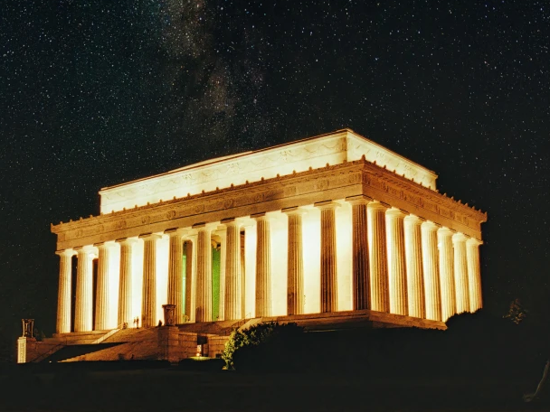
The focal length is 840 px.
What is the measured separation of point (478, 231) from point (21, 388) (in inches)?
1520

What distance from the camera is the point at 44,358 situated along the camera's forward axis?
2118 inches

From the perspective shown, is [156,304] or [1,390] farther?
[156,304]

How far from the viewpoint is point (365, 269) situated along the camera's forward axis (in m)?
47.0

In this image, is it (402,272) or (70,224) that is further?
(70,224)

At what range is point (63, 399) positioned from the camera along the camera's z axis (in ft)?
92.4

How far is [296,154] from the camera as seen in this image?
5295cm

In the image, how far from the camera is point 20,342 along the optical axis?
54.5 m

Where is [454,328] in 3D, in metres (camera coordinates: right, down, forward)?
(7.95, 5.43, 37.40)

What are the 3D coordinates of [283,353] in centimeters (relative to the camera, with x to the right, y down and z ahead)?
(35, 608, 3451)

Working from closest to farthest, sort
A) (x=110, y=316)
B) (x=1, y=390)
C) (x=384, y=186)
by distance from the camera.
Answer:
(x=1, y=390) < (x=384, y=186) < (x=110, y=316)

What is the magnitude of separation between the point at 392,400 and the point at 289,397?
2.94 m

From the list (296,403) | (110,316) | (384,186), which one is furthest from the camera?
(110,316)

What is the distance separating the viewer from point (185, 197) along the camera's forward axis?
5573cm

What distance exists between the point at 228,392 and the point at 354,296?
73.7 feet

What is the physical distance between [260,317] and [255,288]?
2271 millimetres

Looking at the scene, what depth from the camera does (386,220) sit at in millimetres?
51439

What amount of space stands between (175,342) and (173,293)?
491 inches

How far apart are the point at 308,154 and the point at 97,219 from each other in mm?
18355

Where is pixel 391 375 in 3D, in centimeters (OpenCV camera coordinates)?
(415, 606, 3013)

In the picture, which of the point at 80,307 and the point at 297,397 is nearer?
the point at 297,397

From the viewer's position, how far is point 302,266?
50.1 m

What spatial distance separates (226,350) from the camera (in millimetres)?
37045
